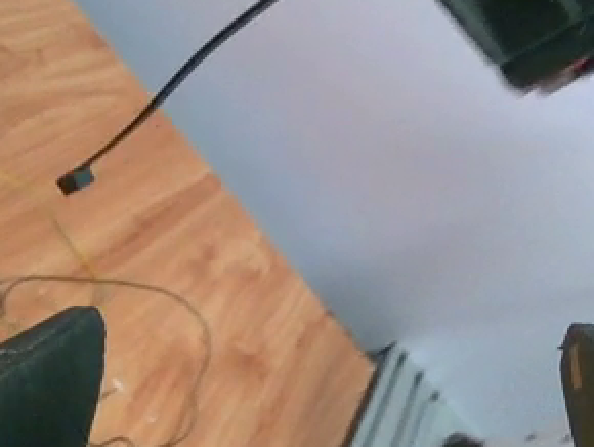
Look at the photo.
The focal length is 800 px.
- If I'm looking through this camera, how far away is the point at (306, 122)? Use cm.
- About 82.9 centimetres from the camera.
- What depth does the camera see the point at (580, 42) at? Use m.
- Depth: 0.207 metres.
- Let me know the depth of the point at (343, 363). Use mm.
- Its depth is about 788 millimetres.
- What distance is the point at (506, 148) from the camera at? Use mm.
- 775 millimetres.
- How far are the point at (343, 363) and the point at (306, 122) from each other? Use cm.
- I'd say 24.9 centimetres.
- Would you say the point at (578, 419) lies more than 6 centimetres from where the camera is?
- yes
